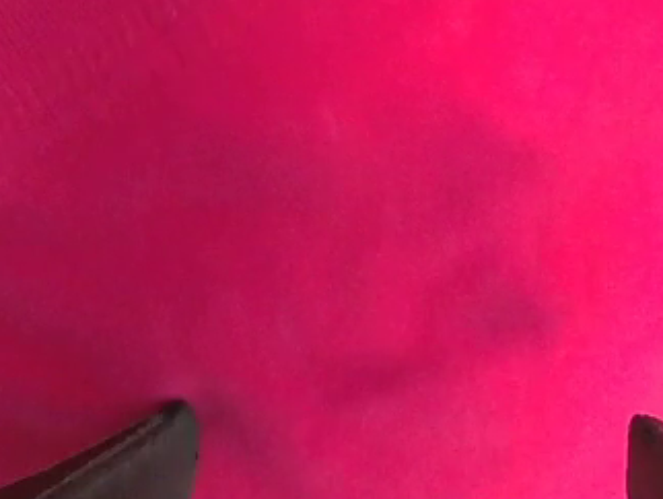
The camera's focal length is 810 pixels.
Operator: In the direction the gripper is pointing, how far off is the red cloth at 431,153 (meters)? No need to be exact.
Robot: roughly 0.04 m
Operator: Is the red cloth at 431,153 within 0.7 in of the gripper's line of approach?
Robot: no
